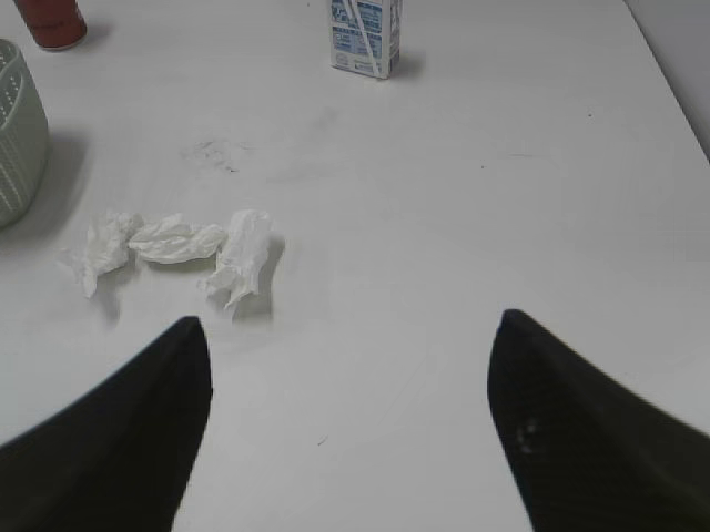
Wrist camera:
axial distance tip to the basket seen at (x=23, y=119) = 13.2 inches
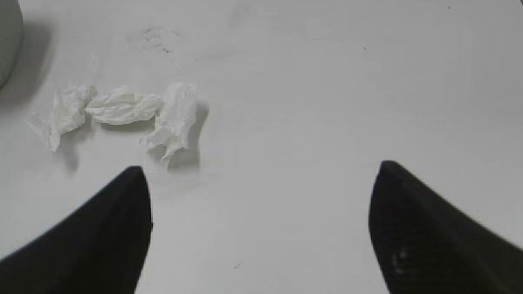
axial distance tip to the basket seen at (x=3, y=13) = 13.1 inches
